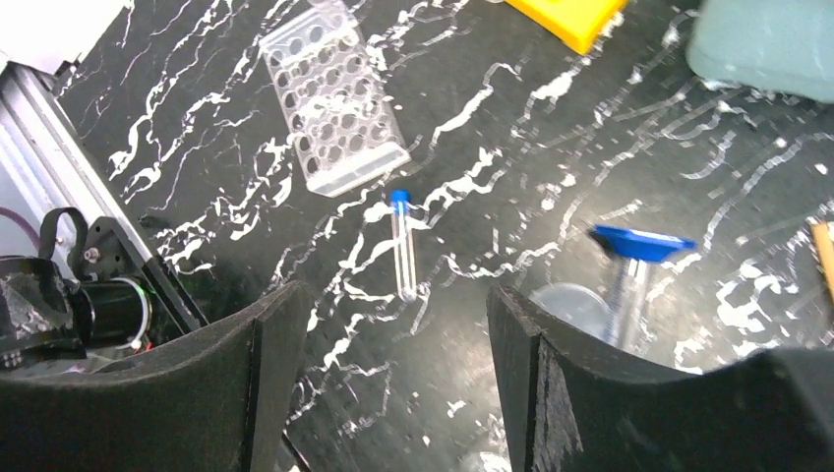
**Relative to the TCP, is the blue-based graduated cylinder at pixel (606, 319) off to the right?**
yes

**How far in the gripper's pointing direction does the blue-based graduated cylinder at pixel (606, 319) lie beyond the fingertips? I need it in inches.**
The blue-based graduated cylinder at pixel (606, 319) lies ahead of the gripper tips, along the gripper axis, by 2.4 inches.

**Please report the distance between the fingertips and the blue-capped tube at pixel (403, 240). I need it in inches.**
Straight-line range from the fingertips to the blue-capped tube at pixel (403, 240): 7.3 inches.

